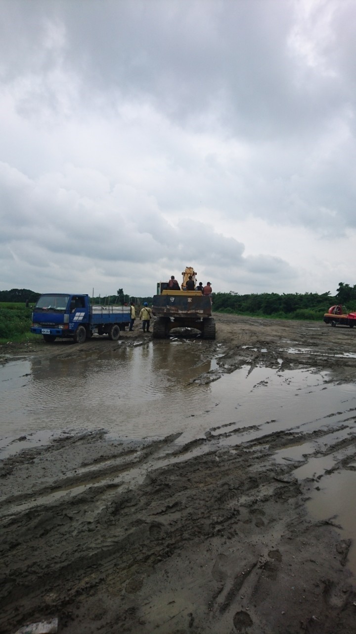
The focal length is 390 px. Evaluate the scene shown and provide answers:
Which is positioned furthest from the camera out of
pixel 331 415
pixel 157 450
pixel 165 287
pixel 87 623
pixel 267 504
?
pixel 165 287

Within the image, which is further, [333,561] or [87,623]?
[333,561]

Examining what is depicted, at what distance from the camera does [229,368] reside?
34.0ft

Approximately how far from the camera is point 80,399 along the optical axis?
6.84 metres

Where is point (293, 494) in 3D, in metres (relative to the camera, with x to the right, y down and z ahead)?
(1.07, 1.63, 3.57)

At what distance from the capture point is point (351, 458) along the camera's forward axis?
14.5 ft

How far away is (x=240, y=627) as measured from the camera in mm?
2119

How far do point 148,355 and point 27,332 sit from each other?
307 inches

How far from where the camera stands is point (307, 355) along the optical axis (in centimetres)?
1274

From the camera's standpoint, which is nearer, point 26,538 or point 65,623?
point 65,623

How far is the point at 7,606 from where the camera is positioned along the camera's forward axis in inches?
87.4

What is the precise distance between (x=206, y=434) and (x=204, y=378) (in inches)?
151

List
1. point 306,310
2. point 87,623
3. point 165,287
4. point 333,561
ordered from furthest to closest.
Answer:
point 306,310
point 165,287
point 333,561
point 87,623

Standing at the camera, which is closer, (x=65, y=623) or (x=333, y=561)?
(x=65, y=623)

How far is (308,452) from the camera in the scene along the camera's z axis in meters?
4.61

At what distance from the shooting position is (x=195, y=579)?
2.45m

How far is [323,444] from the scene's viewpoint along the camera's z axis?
4.87 metres

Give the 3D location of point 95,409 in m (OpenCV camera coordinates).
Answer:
(-1.33, 1.49, 6.23)

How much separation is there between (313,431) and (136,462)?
2.58 m

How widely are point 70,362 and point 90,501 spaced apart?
8061 mm

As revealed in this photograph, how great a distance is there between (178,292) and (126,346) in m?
3.18

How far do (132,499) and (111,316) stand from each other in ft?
46.6

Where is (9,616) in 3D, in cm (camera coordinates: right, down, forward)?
(-94, 167, 216)
